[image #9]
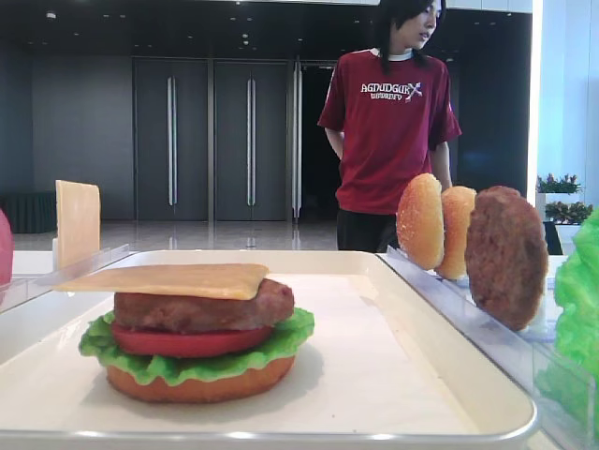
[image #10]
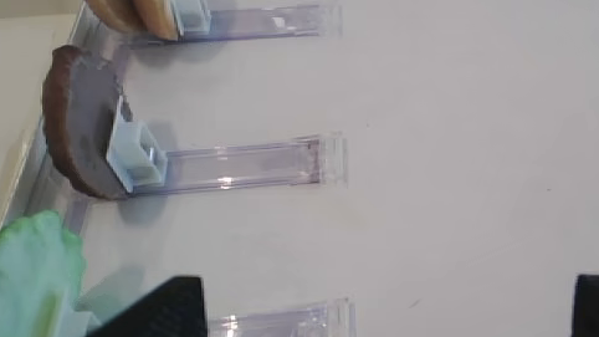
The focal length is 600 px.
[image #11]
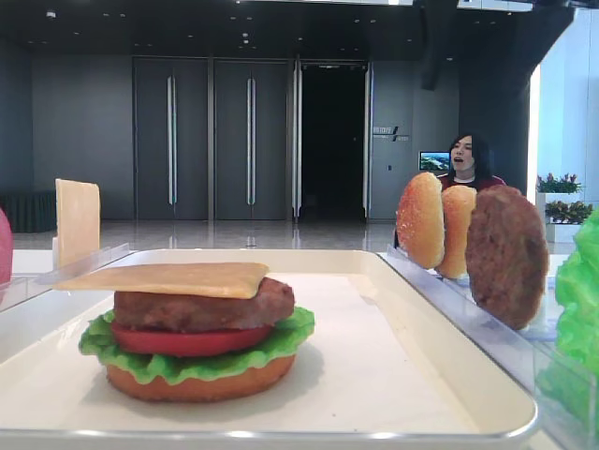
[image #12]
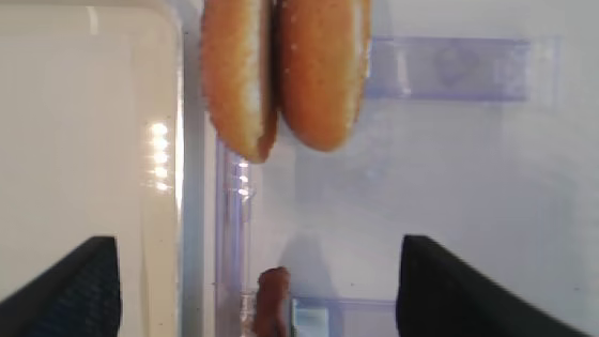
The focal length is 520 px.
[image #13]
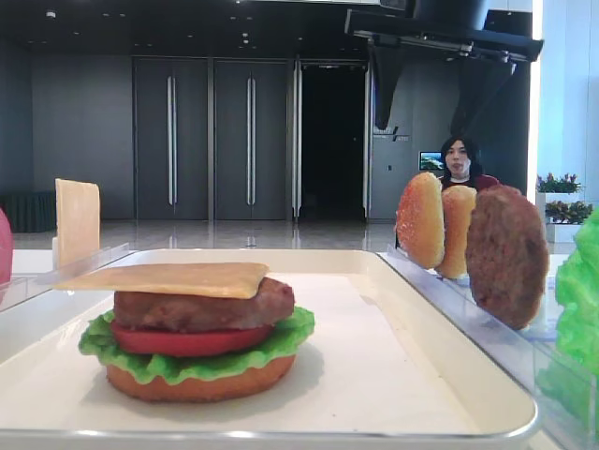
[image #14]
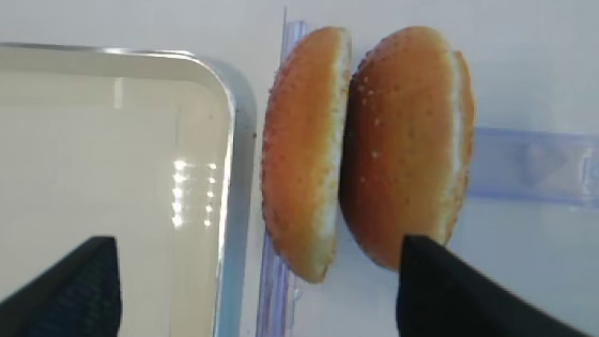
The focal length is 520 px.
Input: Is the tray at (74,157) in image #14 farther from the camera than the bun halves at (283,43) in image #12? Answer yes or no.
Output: yes
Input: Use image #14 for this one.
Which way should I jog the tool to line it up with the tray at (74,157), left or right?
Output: left
